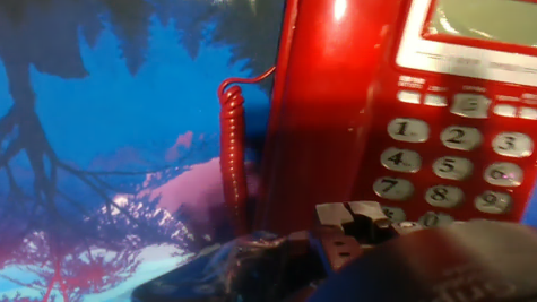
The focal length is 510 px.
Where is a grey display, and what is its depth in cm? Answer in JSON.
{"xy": [496, 15], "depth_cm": 27.1}
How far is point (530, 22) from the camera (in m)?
0.272
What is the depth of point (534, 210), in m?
0.347
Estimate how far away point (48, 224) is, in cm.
33.7
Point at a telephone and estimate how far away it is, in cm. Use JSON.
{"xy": [432, 88], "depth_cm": 28.4}
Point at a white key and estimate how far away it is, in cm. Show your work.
Position in the image: (451, 166)
Edge pixels: (433, 165), (471, 170)
Span in pixels = sqrt((471 - 433)^2 + (170 - 165)^2) = 38 px
True span: about 2.2 cm
Distance = focal length * true span / span in pixels = 510 * 2.2 / 38 = 29.5 cm
